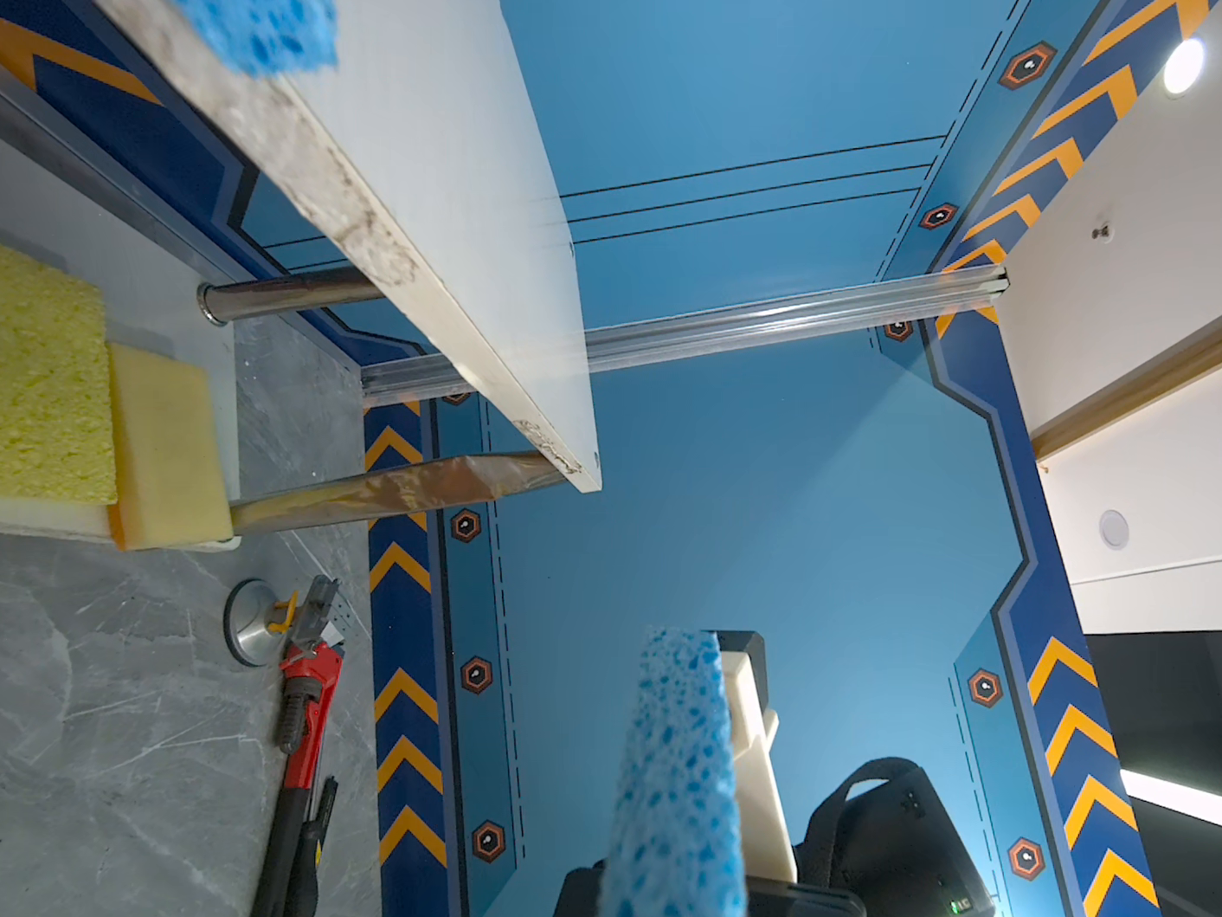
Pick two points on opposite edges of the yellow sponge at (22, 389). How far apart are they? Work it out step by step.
Real size ≈ 11.8 cm
Edge pixels: (13, 495), (34, 261)
Size in pixels = √((34 − 13)² + (495 − 261)²) = 235 px
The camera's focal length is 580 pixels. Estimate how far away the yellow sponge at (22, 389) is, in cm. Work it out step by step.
Distance = focal length × real size / size in pixels = 580 × 11.8 / 235 = 29.1 cm
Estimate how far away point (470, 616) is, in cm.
81.5
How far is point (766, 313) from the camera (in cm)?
85.7
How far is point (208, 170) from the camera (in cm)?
50.6
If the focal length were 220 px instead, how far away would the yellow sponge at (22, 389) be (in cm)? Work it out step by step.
Distance = focal length × real size / size in pixels = 220 × 11.8 / 235 = 11.0 cm
